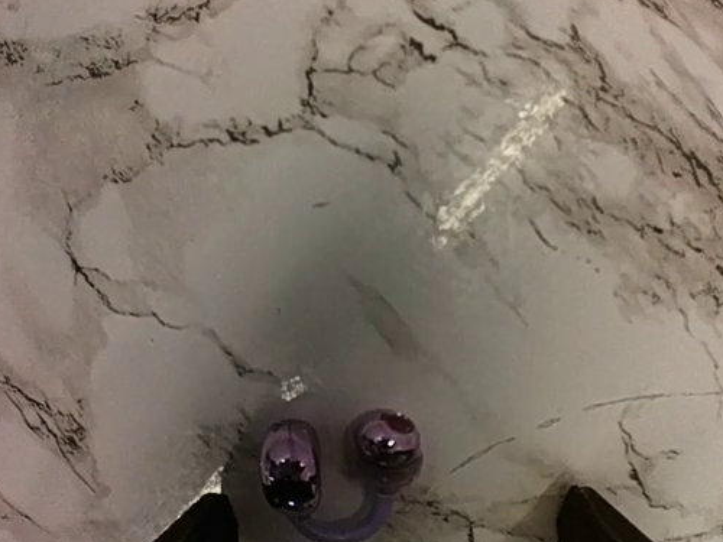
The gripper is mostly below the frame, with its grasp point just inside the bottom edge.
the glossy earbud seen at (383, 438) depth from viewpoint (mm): 91
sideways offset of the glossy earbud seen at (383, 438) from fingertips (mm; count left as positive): 3
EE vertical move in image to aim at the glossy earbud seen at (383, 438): up
